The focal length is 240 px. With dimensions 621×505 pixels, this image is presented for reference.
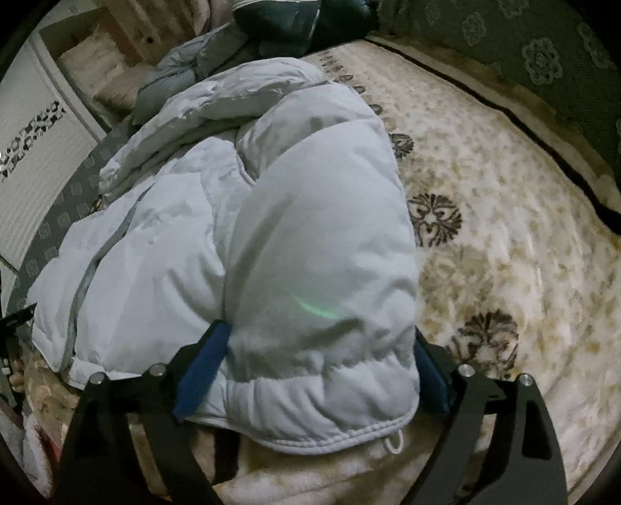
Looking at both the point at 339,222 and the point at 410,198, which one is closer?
the point at 339,222

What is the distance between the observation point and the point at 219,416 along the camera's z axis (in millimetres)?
82

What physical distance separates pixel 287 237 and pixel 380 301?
0.044 metres

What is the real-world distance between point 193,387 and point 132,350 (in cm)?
7.1

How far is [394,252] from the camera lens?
0.289 feet

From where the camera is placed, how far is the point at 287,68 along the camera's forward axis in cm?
25.3

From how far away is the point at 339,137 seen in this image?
0.377 feet

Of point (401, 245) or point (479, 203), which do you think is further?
point (479, 203)

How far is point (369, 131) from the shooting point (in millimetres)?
126

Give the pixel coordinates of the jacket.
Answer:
(217,241)

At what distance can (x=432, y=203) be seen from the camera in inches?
5.93

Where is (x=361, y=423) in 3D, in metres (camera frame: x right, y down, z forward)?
(0.018, 0.057, 0.066)

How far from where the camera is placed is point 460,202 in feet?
0.461

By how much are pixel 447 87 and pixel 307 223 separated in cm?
33.2

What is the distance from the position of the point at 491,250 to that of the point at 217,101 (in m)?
0.308

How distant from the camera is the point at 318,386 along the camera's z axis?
0.073 meters

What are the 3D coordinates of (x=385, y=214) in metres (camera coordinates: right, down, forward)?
(0.031, -0.017, 0.094)

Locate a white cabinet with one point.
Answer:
(35, 155)

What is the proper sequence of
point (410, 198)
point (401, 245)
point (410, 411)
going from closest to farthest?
point (410, 411) → point (401, 245) → point (410, 198)
